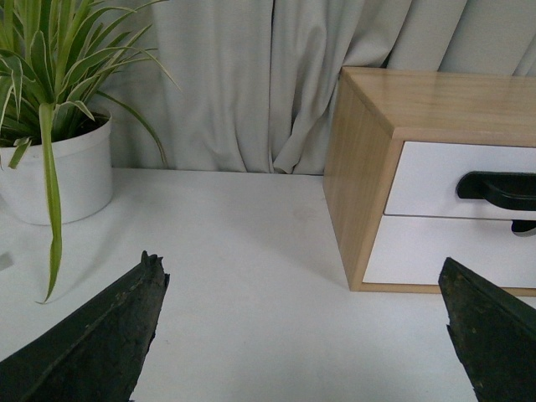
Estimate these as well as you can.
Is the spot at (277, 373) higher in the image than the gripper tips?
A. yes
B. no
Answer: B
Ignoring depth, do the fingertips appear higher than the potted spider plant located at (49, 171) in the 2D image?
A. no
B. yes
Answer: A
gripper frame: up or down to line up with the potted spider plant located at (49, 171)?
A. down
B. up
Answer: A
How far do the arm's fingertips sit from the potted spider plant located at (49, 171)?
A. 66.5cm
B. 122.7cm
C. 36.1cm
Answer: C
